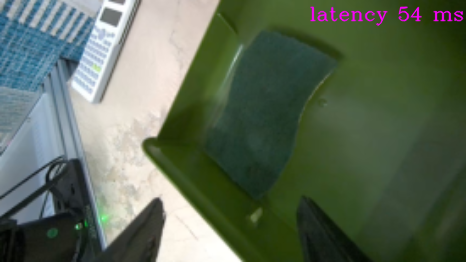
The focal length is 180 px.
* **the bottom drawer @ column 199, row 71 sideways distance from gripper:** left by 3.0 cm
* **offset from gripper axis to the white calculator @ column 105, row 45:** left by 20.1 cm / up by 4.2 cm
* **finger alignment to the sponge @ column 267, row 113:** right by 3.0 cm / up by 1.4 cm
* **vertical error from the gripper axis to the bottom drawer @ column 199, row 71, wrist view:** up by 4.1 cm
